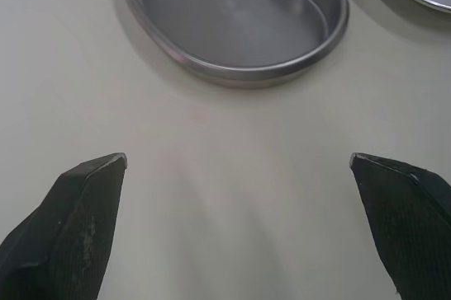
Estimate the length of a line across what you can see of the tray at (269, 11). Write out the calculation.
Actual size ≈ 12.2 cm
Edges: (132, 11), (348, 11)
Size in pixels = 348 - 132 = 216 px
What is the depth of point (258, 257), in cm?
14.6
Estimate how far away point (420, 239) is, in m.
0.069
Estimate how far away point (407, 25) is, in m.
0.198
